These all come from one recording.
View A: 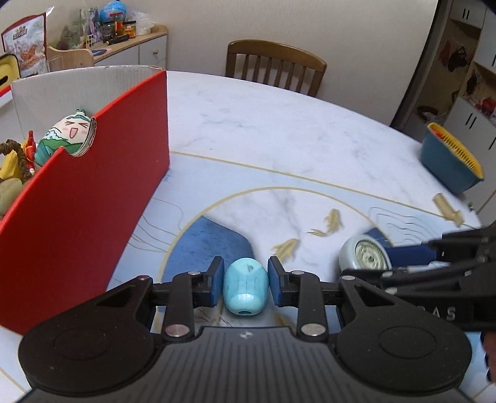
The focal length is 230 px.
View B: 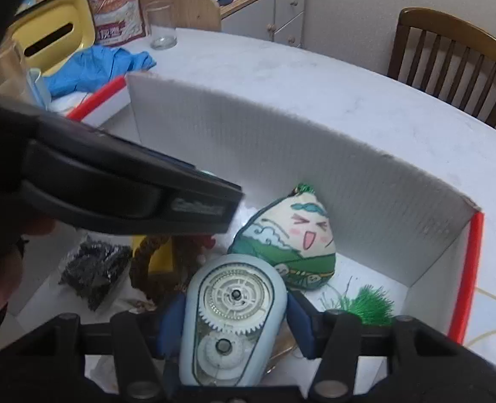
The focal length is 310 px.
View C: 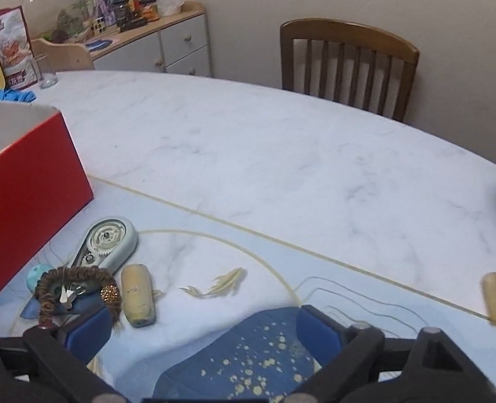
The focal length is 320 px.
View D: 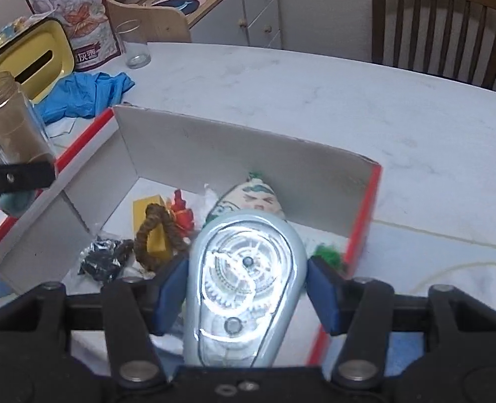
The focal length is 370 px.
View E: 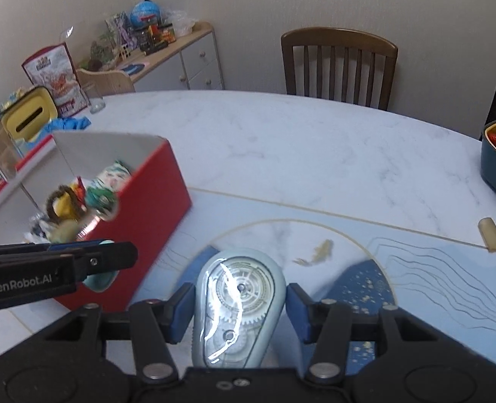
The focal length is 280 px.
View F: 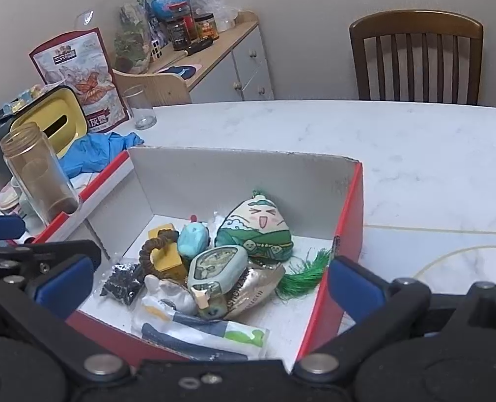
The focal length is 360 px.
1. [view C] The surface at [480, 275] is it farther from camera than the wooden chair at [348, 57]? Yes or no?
no
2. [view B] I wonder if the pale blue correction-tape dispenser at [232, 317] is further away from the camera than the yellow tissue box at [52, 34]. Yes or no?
no
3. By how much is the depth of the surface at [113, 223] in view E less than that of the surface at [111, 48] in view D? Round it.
40 centimetres
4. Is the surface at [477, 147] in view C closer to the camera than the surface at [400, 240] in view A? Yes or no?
no
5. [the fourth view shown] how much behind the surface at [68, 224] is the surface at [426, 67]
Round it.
around 70 centimetres
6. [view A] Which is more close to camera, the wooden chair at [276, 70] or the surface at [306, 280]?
the surface at [306, 280]
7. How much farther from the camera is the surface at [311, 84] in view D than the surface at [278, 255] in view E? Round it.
22 centimetres
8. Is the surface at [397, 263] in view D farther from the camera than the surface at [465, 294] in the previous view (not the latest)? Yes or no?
yes
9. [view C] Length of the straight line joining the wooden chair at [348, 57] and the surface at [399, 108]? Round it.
around 23 centimetres
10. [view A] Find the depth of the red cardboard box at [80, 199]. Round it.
around 10 centimetres
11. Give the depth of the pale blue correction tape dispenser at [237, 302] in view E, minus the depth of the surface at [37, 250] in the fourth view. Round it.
-18 centimetres
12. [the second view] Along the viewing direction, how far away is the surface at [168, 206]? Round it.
around 9 centimetres
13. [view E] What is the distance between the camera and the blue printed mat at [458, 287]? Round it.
around 25 centimetres
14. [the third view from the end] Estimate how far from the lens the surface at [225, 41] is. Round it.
around 83 centimetres
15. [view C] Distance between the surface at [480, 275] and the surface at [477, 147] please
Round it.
around 98 centimetres
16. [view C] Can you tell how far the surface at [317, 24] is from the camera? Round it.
around 90 centimetres
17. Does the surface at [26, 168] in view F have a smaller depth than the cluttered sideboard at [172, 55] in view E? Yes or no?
yes
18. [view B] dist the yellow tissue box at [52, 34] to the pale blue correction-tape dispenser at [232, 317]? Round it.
around 51 centimetres
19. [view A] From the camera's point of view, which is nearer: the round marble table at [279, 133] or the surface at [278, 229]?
the surface at [278, 229]
